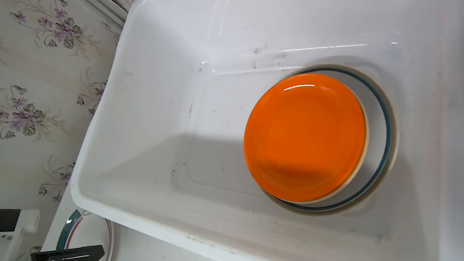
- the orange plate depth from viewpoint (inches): 11.6
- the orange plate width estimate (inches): 6.1
